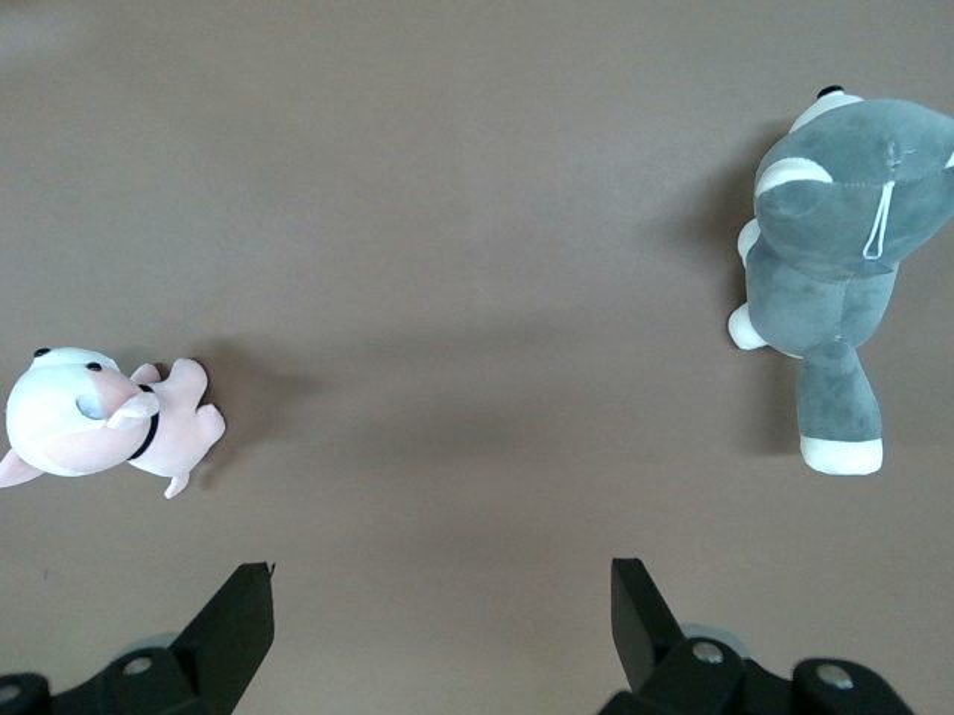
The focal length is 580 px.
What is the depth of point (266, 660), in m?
0.679
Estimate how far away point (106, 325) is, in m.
0.631
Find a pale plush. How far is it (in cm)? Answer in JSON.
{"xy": [856, 186], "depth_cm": 33.9}
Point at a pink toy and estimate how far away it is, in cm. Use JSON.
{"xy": [81, 417], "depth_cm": 47.0}
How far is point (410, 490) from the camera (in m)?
0.603
